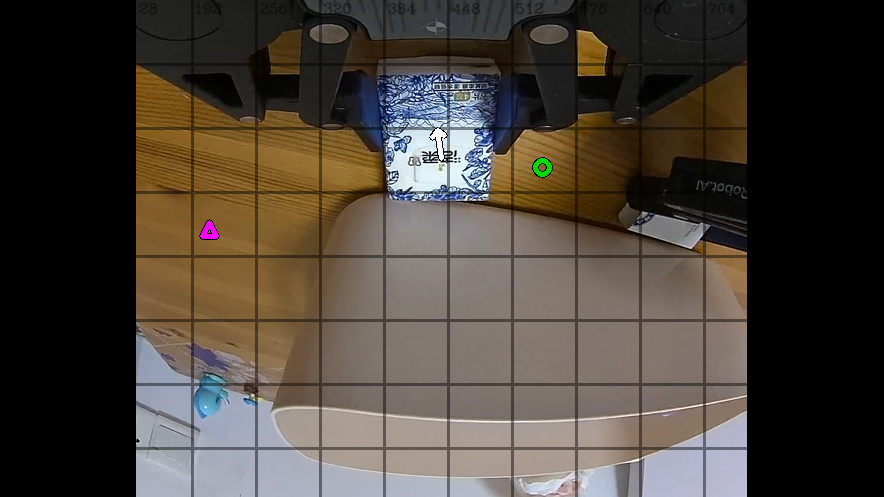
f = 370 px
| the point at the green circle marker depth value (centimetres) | 18.0 |
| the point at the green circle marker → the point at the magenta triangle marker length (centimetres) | 21.7 |
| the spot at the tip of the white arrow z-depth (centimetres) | 12.9 |
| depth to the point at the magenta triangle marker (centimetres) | 22.2 |
